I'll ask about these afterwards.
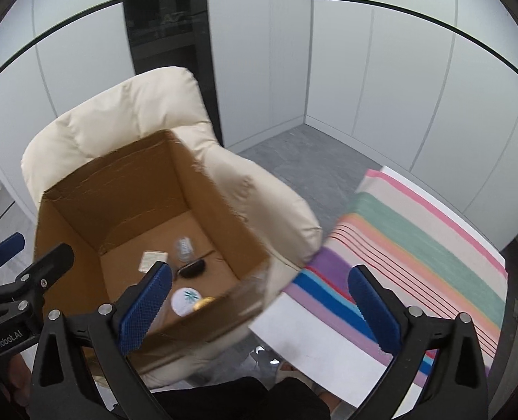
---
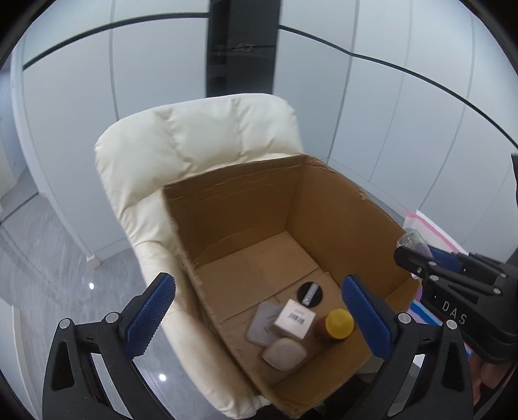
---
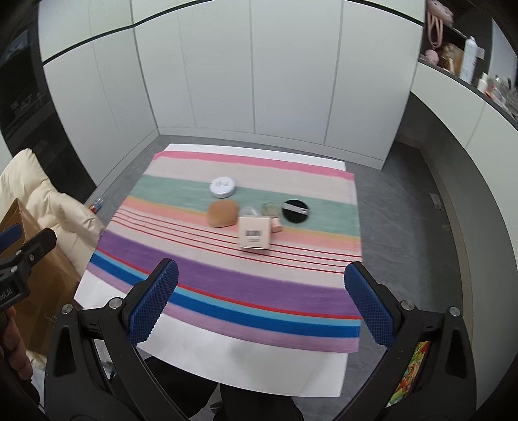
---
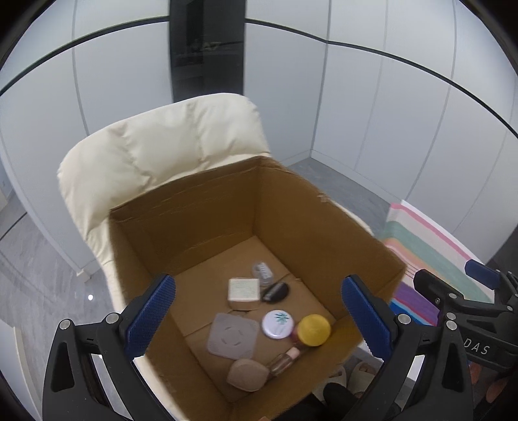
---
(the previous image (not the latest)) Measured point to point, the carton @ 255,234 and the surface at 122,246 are 296 mm apart.
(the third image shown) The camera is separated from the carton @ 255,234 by 321 mm.
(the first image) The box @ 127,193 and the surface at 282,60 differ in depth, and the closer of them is the box @ 127,193.
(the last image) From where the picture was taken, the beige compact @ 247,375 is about 242 mm away.
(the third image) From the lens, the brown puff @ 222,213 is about 391 mm away.
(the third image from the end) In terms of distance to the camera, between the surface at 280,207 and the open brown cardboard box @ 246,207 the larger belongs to the surface at 280,207.
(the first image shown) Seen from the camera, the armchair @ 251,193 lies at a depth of 407 mm.
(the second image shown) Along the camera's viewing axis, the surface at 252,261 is 437 mm out.
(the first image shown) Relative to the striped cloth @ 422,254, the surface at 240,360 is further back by 262 mm.
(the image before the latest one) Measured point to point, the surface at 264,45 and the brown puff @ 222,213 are 991 mm apart.
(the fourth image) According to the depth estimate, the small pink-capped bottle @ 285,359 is 279 mm from the camera.
